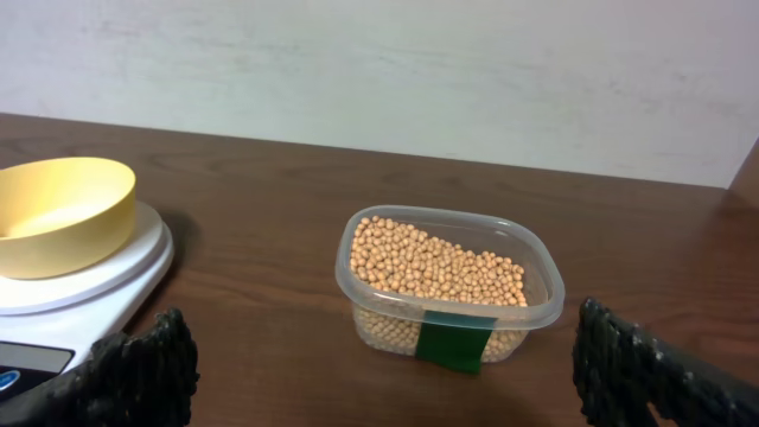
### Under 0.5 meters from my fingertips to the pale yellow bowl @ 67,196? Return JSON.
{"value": true}

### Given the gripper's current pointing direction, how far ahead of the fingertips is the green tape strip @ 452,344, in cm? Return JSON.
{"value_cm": 13.4}

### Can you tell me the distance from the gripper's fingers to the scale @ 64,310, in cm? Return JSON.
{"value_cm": 28.3}

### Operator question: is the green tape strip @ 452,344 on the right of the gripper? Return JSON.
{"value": true}

